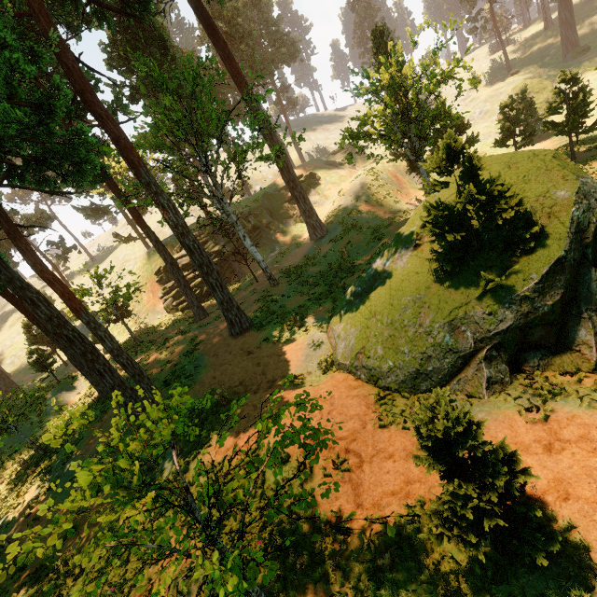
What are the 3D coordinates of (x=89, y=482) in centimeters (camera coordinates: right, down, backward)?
(-209, 184, -298)

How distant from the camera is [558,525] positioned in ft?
17.2

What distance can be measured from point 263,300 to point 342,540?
55.4ft

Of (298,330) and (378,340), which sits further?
(298,330)

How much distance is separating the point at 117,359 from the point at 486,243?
1446cm

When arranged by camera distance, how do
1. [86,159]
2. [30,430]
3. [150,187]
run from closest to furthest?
[86,159] → [150,187] → [30,430]

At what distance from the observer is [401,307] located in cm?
1037

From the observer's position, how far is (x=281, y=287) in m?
22.9

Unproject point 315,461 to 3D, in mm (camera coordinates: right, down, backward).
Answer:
(284, 2678, -4910)

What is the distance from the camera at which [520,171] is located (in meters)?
10.0

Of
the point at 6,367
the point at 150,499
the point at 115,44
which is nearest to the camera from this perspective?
the point at 150,499

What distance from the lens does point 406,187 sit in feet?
117

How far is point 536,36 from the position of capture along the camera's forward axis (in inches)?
2223

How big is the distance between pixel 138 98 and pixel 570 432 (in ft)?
124

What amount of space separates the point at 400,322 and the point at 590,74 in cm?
5192

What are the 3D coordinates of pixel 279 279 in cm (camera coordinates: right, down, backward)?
(-161, -161, -2514)

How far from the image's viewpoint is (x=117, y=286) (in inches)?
1069

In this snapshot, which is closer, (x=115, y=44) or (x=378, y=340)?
(x=378, y=340)

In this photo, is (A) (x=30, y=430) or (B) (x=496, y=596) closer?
(B) (x=496, y=596)

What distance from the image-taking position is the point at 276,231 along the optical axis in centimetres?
4106

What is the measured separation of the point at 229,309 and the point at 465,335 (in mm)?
13217

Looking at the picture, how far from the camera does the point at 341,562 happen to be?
6.20 metres

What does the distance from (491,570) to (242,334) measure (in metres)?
15.1
